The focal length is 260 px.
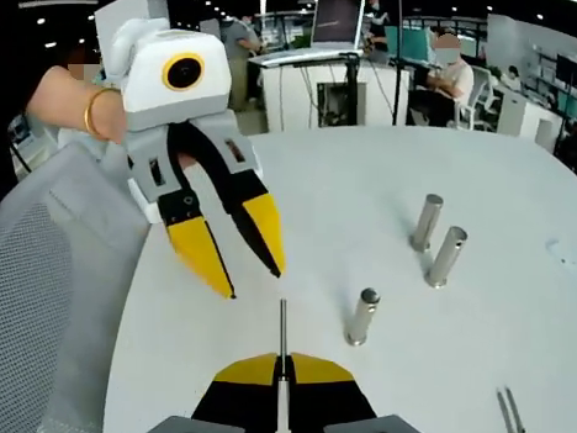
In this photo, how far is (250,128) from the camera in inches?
107.29

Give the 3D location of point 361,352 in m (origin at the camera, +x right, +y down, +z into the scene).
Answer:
(0.061, 0.107, 0.184)

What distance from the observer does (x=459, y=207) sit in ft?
1.061

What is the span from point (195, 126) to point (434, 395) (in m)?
0.272

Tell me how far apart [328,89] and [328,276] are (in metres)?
2.444

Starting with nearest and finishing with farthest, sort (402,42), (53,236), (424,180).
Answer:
(53,236) < (424,180) < (402,42)

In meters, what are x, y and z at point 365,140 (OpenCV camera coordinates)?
(0.161, -0.160, 0.511)

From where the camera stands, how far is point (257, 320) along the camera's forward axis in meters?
0.213

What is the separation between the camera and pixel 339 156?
45.0cm

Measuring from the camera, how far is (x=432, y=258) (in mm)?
255

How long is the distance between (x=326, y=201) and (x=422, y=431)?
28.7 centimetres

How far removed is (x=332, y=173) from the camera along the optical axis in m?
0.404

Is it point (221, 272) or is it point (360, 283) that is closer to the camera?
point (221, 272)

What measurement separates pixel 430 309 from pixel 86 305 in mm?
363

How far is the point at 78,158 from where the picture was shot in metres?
0.259

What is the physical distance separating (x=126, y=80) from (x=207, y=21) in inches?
193.41

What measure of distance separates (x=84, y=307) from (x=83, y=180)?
0.165m

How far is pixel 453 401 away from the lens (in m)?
0.135

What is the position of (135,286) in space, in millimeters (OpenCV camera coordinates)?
(-169, 75, 244)

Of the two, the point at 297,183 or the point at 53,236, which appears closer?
the point at 53,236

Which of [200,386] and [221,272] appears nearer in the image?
[221,272]

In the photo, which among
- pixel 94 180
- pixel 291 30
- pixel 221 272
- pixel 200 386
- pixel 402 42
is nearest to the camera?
pixel 221 272

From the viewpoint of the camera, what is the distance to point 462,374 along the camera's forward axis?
0.151m
